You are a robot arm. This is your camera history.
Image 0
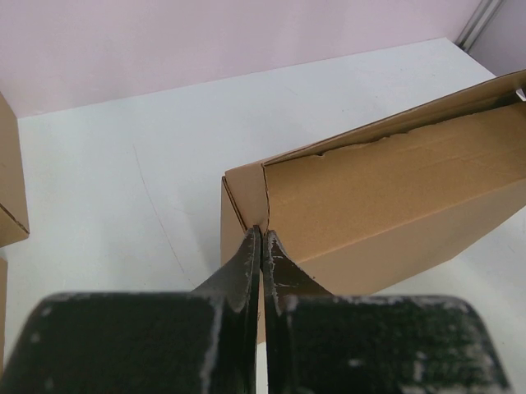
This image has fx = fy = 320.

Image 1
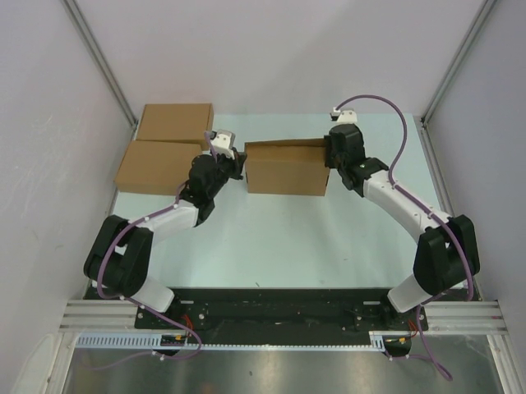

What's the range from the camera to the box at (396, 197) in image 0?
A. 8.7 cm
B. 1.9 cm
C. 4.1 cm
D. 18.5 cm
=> D. 18.5 cm
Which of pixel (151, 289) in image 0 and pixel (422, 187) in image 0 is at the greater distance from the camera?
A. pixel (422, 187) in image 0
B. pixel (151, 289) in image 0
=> B. pixel (151, 289) in image 0
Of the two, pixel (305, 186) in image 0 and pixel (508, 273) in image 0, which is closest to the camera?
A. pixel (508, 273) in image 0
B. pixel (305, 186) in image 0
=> B. pixel (305, 186) in image 0
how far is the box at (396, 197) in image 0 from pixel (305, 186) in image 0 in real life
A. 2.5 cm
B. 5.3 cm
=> B. 5.3 cm
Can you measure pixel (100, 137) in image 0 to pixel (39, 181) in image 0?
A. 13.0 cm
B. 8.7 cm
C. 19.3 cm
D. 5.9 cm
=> B. 8.7 cm
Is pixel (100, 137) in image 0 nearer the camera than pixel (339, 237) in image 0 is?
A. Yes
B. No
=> B. No
